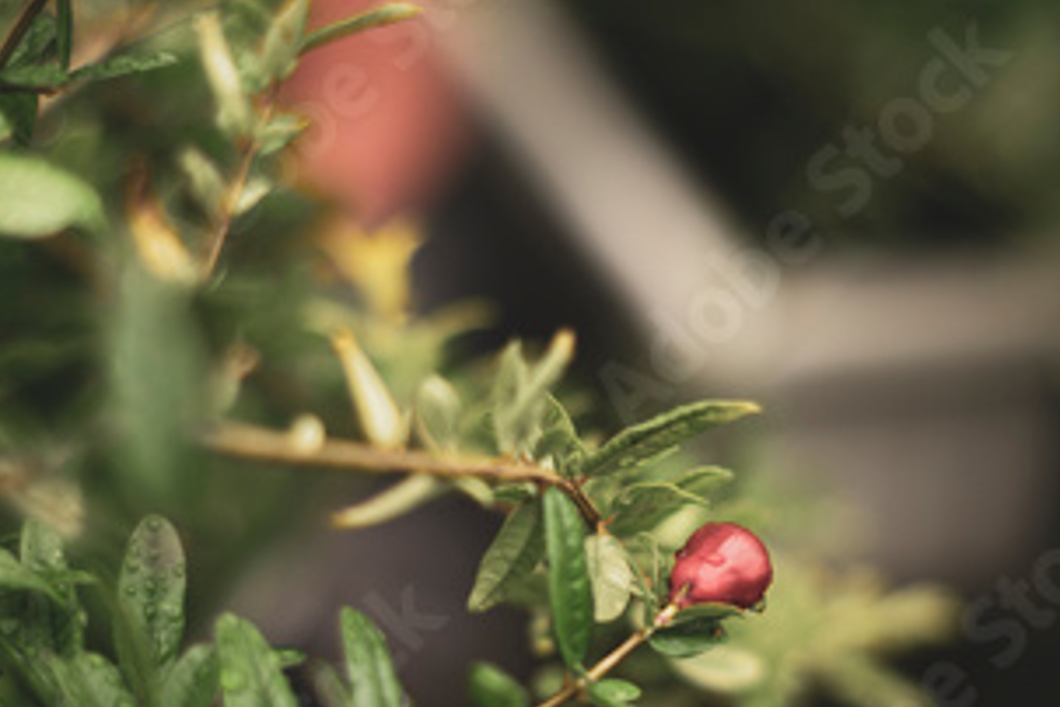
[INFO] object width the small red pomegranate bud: 0.013 meters
